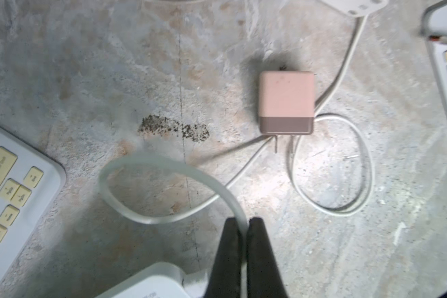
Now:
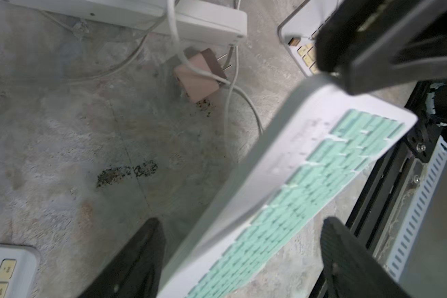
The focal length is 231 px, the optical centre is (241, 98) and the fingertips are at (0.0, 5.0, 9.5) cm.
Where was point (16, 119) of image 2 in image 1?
[80, 22]
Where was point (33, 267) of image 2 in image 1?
[56, 186]
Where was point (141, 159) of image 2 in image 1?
[194, 118]
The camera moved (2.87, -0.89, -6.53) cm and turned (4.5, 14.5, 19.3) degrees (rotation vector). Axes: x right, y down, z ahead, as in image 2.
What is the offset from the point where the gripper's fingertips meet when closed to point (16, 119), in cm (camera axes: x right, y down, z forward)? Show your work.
Match in image 1: (80, 22)
Lens distortion: small
With the camera's turn undone = (80, 22) rotated by (-4.5, -14.5, -19.3) degrees = (-43, 107)
Parallax in x = -43 − 16 = -59 px
Pixels from centre = -43 − 241 = -284 px
Depth = (focal length × move right − pixels from centre × move ahead) / parallax = (231 × 2.87 − (-284) × (-6.53)) / (-59) = (662.97 − 1854.52) / (-59) = -1191.55 / (-59) = 20.2 cm
Right of the camera ≈ -19.8 cm
Down from the camera ≈ 1.7 cm
Offset = (right, down, depth) − fingertips = (-19.8, 1.7, 20.2) − (0.0, 5.0, 9.5) = (-19.8, -3.3, 10.7) cm
Between the fingers? no
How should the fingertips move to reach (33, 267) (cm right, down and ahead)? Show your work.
Match in image 1: (56, 186)
Lens distortion: small, but non-square pixels can throw off triangulation
Depth by eye ≈ 20.0 cm
Right of the camera ≈ -18.2 cm
Down from the camera ≈ 13.8 cm
Offset = (right, down, depth) − fingertips = (-18.2, 13.8, 20.0) − (0.0, 5.0, 9.5) = (-18.2, 8.8, 10.5) cm
Between the fingers? no
